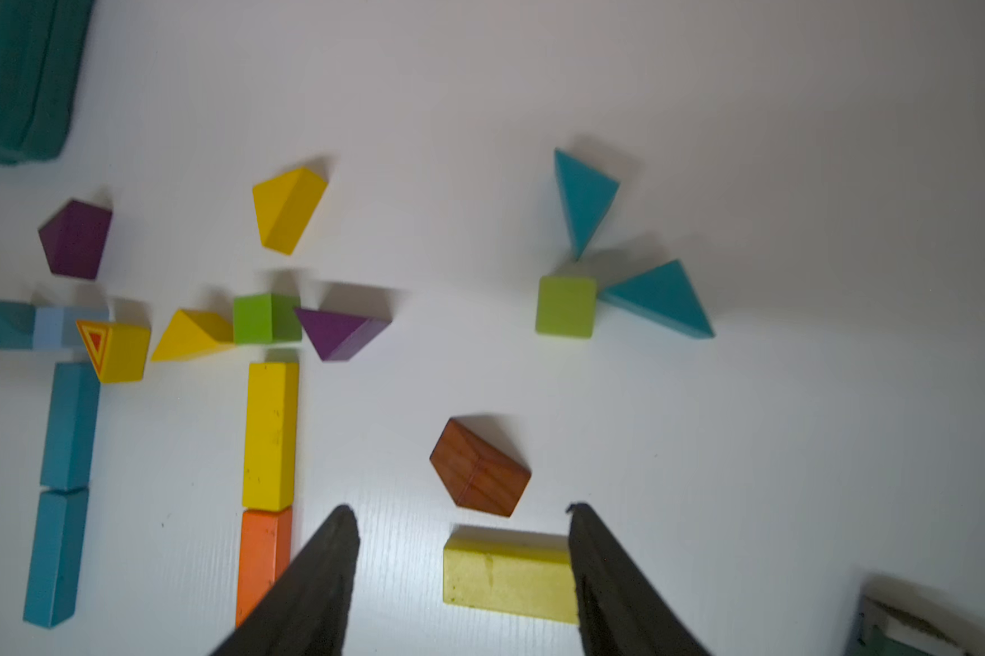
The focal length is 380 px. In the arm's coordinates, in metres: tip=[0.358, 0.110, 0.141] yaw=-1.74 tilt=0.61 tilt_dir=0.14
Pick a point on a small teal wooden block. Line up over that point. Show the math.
Small teal wooden block: at (62, 508)
Where the gripper would land: (505, 430)
Gap right in the image ≈ -0.331 m
Gap up in the image ≈ -0.068 m
Image right, in the arm's axes = (cos(yaw), sin(yaw)) = (cos(-1.74), sin(-1.74)) = (-0.168, -0.986)
Image up, in the arm's axes = (-sin(yaw), cos(yaw)) = (0.986, -0.168)
Move = gap right × image right + gap up × image up = -0.331 × (-0.168, -0.986) + (-0.068) × (0.986, -0.168) = (-0.011, 0.338) m
Goal = tip + move = (0.358, 0.110) + (-0.011, 0.338) = (0.347, 0.448) m
Distance to move = √((-0.011)² + 0.338²) = 0.338 m
Lined up before the move (within 0.02 m)? 0.338 ≥ 0.02, so no
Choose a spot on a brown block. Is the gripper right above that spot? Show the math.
Brown block: at (483, 480)
Where the gripper would land: (505, 430)
Gap right in the image ≈ -0.009 m
Gap up in the image ≈ -0.022 m
Image right, in the arm's axes = (cos(yaw), sin(yaw)) = (cos(-1.74), sin(-1.74)) = (-0.168, -0.986)
Image up, in the arm's axes = (-sin(yaw), cos(yaw)) = (0.986, -0.168)
Move = gap right × image right + gap up × image up = -0.009 × (-0.168, -0.986) + (-0.022) × (0.986, -0.168) = (-0.020, 0.013) m
Goal = tip + move = (0.358, 0.110) + (-0.020, 0.013) = (0.338, 0.123) m
Distance to move = √((-0.020)² + 0.013²) = 0.024 m
Lined up (within 0.02 m)? 0.024 ≥ 0.02, so no
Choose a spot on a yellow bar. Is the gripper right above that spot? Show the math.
Yellow bar: at (271, 378)
Where the gripper would land: (505, 430)
Gap right in the image ≈ -0.156 m
Gap up in the image ≈ 0.026 m
Image right, in the arm's axes = (cos(yaw), sin(yaw)) = (cos(-1.74), sin(-1.74)) = (-0.168, -0.986)
Image up, in the arm's axes = (-sin(yaw), cos(yaw)) = (0.986, -0.168)
Move = gap right × image right + gap up × image up = -0.156 × (-0.168, -0.986) + 0.026 × (0.986, -0.168) = (0.052, 0.149) m
Goal = tip + move = (0.358, 0.110) + (0.052, 0.149) = (0.410, 0.259) m
Distance to move = √(0.052² + 0.149²) = 0.158 m
Lined up (within 0.02 m)? 0.158 ≥ 0.02, so no
